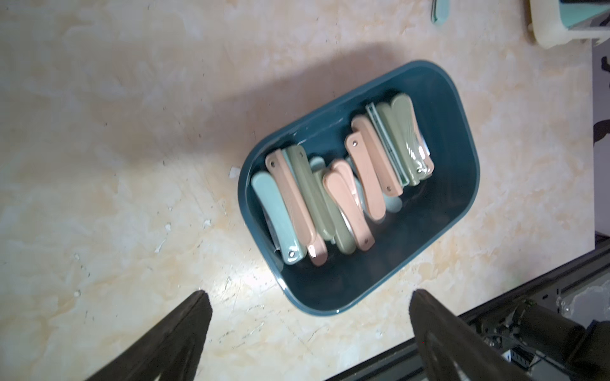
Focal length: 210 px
[request] What lateral offset separates the storage box at (429, 224) from the gripper's fingertips?
[reply] 13.9 centimetres right.
[request] The storage box at (429, 224): how far in front of the fingers, along the direction the hand points?
[reply] 13.4 centimetres.
